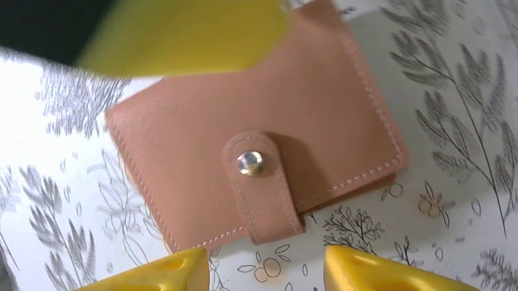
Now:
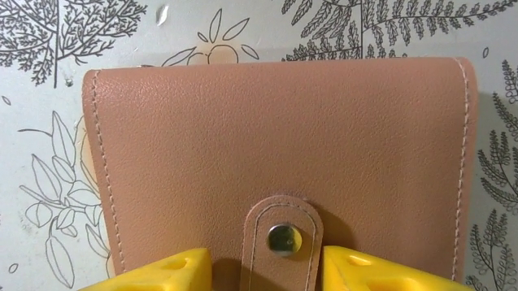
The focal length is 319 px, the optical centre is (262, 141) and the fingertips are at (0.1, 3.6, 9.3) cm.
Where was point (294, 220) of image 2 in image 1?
[251, 147]
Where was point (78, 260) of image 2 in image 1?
[146, 247]
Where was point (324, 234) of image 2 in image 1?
[279, 150]
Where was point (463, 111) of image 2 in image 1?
[339, 33]
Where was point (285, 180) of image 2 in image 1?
[239, 123]
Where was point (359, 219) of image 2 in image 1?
[298, 131]
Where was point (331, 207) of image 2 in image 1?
[275, 130]
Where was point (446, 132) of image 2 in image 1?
[335, 50]
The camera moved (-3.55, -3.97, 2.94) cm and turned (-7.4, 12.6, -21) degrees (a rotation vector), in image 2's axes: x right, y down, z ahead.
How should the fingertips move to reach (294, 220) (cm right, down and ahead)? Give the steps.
In image 1: (251, 147)
Lens distortion: small
Corrected for the turn = (251, 147) rotated by (7.4, -12.6, 21) degrees = (186, 88)
Shift in y = 88 − 220 = -132 px
Pixels from centre = 88 − 141 = -53 px
Depth = (focal length × move down − pixels from centre × move ahead) ÷ shift = (319 × (-3.97) − (-53) × 2.94) ÷ (-132) = (-1266.43 − (-155.82)) ÷ (-132) = -1110.61 ÷ (-132) = 8.4 cm
Right of the camera = (x − centre x) × depth ÷ focal length = (294 − 262) × 8.4 ÷ 319 = 0.8 cm
Down from the camera = (y − centre y) × depth ÷ focal length = (220 − 141) × 8.4 ÷ 319 = 2.1 cm
Offset = (right, down, depth) − fingertips = (0.8, 2.1, 8.4) − (0.1, 3.6, 9.3) = (0.7, -1.5, -0.9) cm
Between the fingers? maybe
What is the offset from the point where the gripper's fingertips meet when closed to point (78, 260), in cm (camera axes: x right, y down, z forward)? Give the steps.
In image 1: (146, 247)
Lens distortion: small
Corrected for the turn = (146, 247) rotated by (7.4, -12.6, 21) degrees = (37, 148)
Shift in y = 148 − 260 = -112 px
Pixels from centre = 148 − 141 = 7 px
Depth = (focal length × move down − pixels from centre × move ahead) ÷ shift = (319 × (-3.97) − 7 × 2.94) ÷ (-112) = (-1266.43 − 20.58) ÷ (-112) = -1287.01 ÷ (-112) = 11.5 cm
Right of the camera = (x − centre x) × depth ÷ focal length = (78 − 262) × 11.5 ÷ 319 = -6.6 cm
Down from the camera = (y − centre y) × depth ÷ focal length = (260 − 141) × 11.5 ÷ 319 = 4.3 cm
Offset = (right, down, depth) − fingertips = (-6.6, 4.3, 11.5) − (0.1, 3.6, 9.3) = (-6.7, 0.7, 2.2) cm
Between the fingers? no
